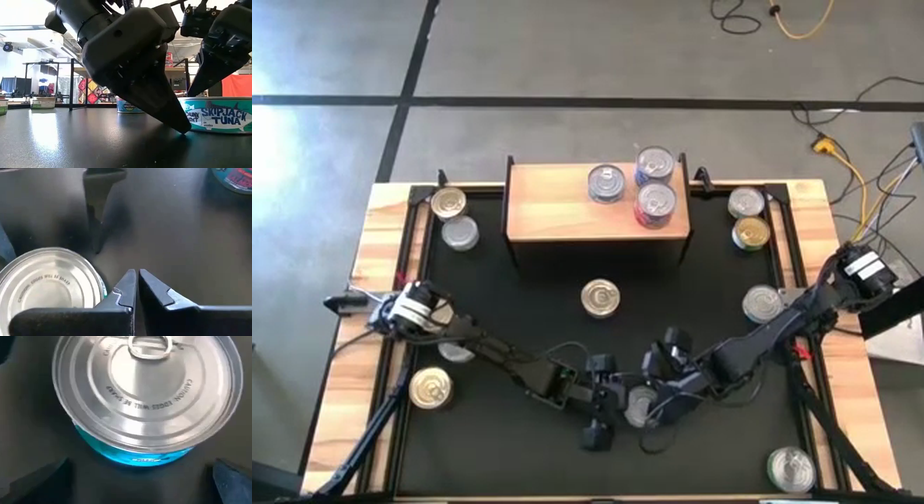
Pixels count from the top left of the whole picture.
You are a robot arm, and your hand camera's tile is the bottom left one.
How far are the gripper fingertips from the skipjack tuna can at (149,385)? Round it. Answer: around 0.05 metres
